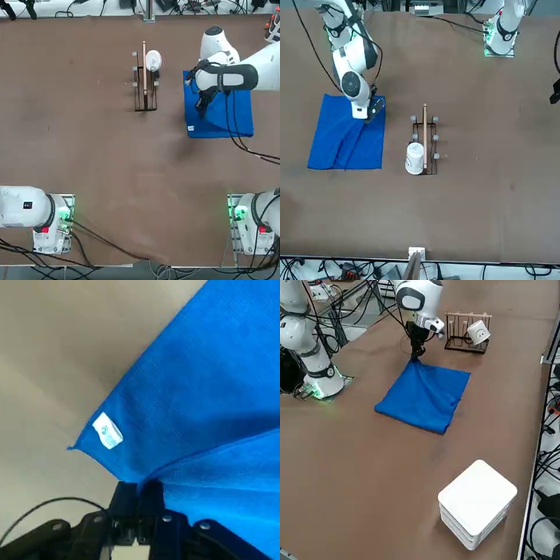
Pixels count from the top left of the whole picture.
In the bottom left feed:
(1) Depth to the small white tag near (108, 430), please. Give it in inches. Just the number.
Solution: 9.4
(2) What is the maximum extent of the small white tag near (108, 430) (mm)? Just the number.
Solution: 35
